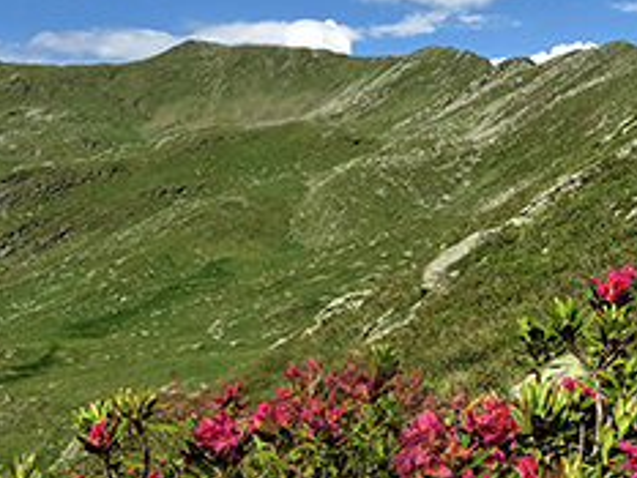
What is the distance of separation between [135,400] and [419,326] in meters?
22.9

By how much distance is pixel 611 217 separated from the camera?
3515 cm

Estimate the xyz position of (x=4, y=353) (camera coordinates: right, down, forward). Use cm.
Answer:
(-2200, 828, 6629)

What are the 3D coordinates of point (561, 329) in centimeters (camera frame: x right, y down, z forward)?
(122, 49, 615)

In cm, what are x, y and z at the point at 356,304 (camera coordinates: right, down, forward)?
(101, 260, 4136)

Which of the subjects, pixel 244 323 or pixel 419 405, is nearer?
pixel 419 405

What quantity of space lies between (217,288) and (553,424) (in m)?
74.2

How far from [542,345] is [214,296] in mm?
69394

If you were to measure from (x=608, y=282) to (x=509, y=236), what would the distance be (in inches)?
1240

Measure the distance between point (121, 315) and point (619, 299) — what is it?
242 feet

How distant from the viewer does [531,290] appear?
26928 millimetres

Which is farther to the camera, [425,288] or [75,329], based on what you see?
[75,329]

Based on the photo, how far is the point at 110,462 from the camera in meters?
5.00

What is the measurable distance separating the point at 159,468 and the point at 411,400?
5.98ft

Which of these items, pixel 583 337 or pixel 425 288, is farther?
pixel 425 288

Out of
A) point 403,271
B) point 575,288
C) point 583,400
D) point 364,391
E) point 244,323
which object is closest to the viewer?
point 583,400

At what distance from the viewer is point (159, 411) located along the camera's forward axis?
18.8 feet

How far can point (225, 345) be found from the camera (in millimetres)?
51961

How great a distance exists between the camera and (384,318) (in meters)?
33.4

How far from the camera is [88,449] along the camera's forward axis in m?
5.11

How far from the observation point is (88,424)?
207 inches

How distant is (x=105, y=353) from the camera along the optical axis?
61.1 metres

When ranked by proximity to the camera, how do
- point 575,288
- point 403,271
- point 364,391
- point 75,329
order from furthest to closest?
point 75,329 > point 403,271 > point 575,288 > point 364,391
